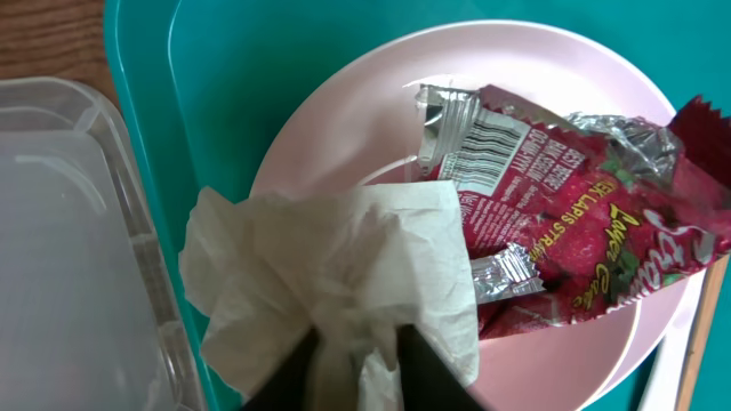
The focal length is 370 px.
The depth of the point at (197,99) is 5.9 in.
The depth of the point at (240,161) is 6.2 in.
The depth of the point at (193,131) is 6.1 in.
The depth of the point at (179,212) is 6.2 in.
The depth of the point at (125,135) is 5.8 in.
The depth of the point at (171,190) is 6.0 in.
